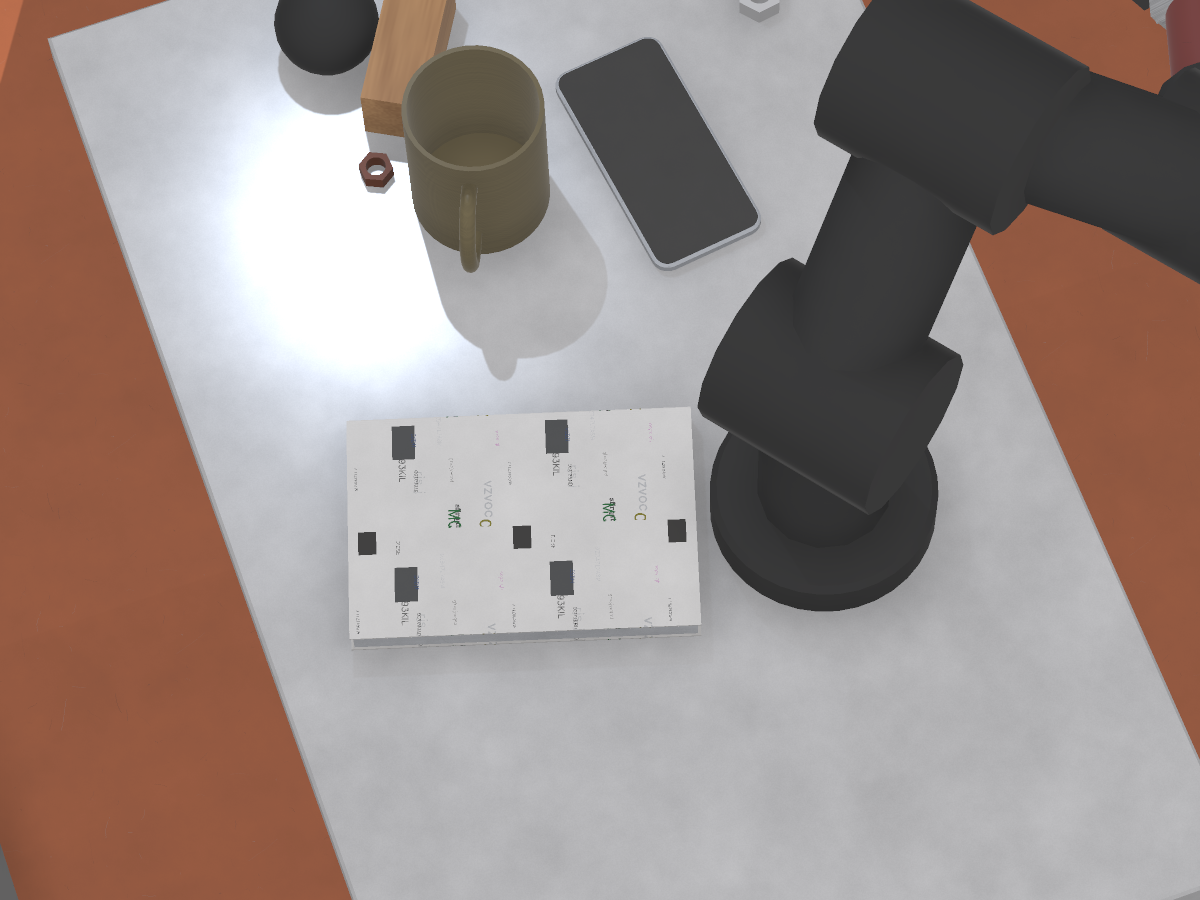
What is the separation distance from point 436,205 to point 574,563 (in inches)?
9.64

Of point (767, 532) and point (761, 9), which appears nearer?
point (767, 532)

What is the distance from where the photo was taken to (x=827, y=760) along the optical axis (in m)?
2.68

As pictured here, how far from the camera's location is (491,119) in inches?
111.55

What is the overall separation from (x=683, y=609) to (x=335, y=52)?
1.408ft

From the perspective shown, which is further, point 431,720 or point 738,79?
point 738,79

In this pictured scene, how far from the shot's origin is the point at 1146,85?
11.830ft

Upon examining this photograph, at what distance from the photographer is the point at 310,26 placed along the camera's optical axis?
111.05 inches

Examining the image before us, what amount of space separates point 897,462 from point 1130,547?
910 mm

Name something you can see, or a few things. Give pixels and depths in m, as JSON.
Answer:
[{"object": "phone", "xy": [658, 154], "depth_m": 2.837}, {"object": "book", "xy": [522, 528], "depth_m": 2.722}]

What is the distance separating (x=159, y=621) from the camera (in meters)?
3.43

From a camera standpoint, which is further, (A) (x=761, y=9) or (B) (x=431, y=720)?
(A) (x=761, y=9)

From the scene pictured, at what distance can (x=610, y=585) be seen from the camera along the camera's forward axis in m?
2.71

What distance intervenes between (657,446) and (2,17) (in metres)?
1.11

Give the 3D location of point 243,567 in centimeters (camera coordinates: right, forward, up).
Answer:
(-21.8, 273.5, -7.2)

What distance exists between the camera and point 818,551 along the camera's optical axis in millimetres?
2694

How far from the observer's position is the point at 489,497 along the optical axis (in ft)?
8.96

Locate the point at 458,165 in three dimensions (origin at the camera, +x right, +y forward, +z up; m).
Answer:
(-0.090, 2.842, 0.180)
